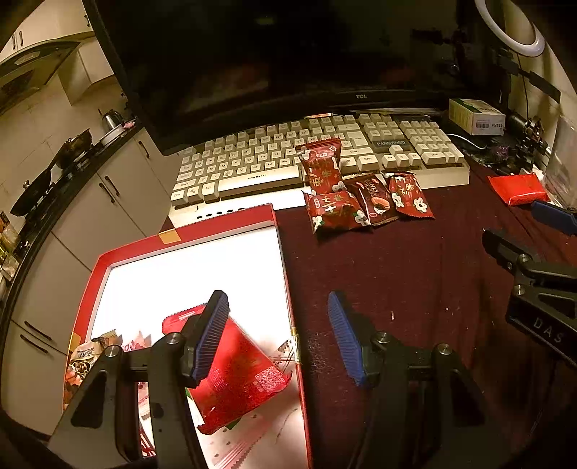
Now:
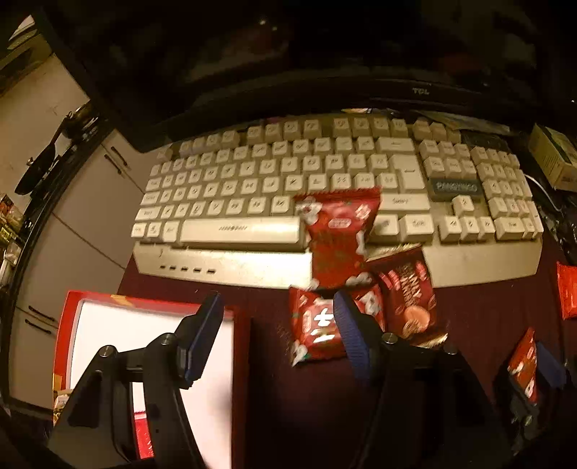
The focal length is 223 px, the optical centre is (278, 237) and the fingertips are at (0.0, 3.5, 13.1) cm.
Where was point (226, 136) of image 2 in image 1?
[240, 135]
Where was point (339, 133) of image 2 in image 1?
[313, 126]
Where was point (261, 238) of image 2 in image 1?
[276, 178]
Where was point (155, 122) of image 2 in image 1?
[173, 132]
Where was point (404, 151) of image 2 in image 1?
[354, 130]
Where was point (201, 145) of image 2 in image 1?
[222, 141]
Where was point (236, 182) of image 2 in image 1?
[253, 156]
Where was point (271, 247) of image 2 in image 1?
[282, 184]
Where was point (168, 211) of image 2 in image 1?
[203, 179]
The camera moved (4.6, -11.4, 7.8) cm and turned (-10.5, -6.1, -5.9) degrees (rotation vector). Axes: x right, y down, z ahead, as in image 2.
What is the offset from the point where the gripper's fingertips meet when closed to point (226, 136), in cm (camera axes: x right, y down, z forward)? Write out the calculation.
Same point in image 1: (240, 135)
Lens distortion: too large to triangulate
Depth by eye ≈ 20.6 cm
Right of the camera ≈ -5.3 cm
Down from the camera ≈ -10.2 cm
From the fingertips = (right, down, depth) - fingertips = (-5.3, -10.2, 20.6) - (0.0, 3.5, 13.1) = (-5.3, -13.7, 7.5) cm
Would closing now pinch that exact spot? no
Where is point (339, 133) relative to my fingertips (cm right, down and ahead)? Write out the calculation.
Same point in image 1: (313, 126)
Lens distortion: too large to triangulate
Depth by eye ≈ 18.0 cm
Right of the camera ≈ 5.6 cm
Down from the camera ≈ -9.3 cm
From the fingertips = (right, down, depth) - fingertips = (5.6, -9.3, 18.0) - (0.0, 3.5, 13.1) = (5.6, -12.8, 4.9) cm
Would closing now pinch that exact spot? no
